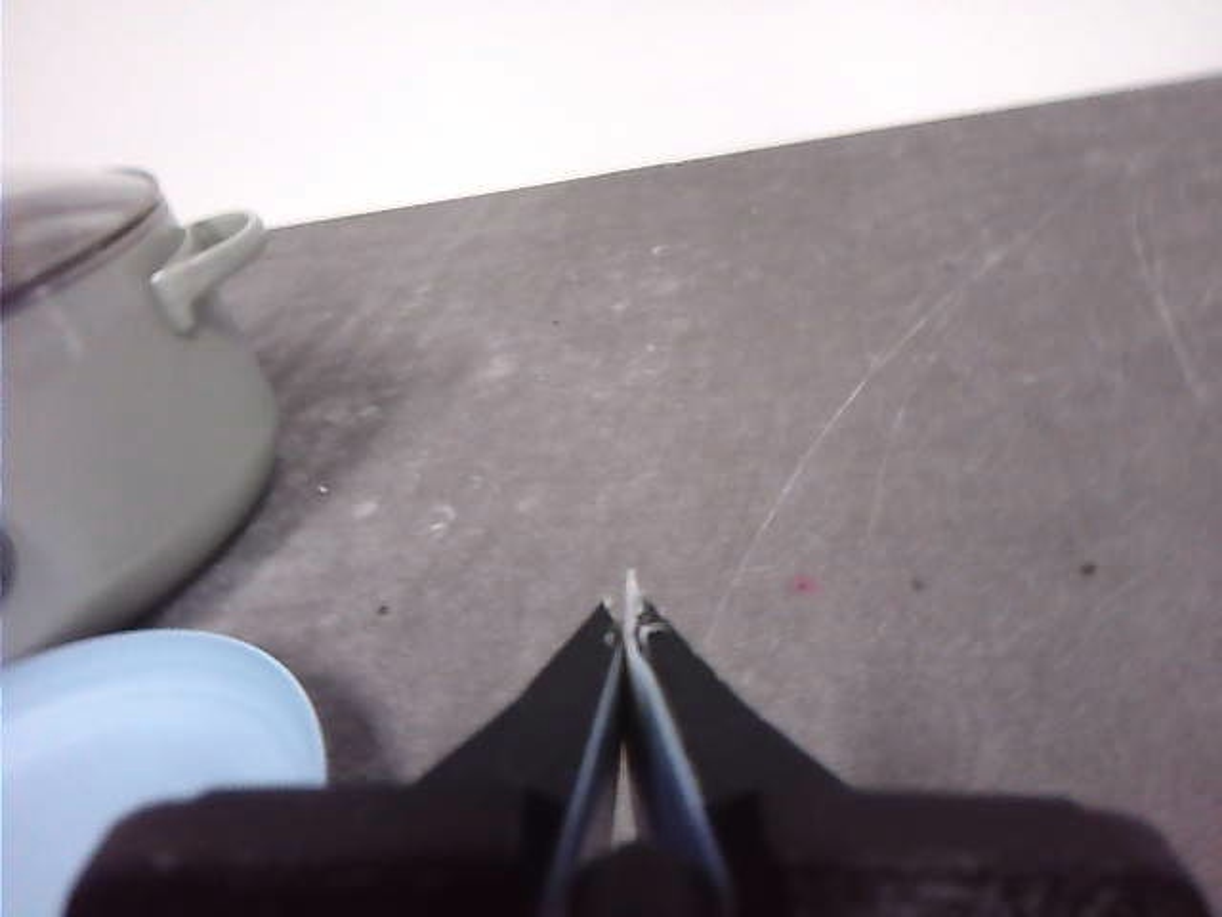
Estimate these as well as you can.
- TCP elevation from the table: 11.8 cm
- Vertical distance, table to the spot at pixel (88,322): 12.0 cm
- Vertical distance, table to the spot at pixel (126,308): 11.7 cm
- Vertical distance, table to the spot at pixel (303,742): 1.6 cm
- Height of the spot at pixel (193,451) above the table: 5.8 cm
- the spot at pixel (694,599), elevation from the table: 0.0 cm
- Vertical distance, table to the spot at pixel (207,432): 6.0 cm
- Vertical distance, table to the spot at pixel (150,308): 11.2 cm
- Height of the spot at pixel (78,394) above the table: 10.1 cm
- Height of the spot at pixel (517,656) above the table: 0.0 cm
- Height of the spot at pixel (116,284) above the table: 12.5 cm
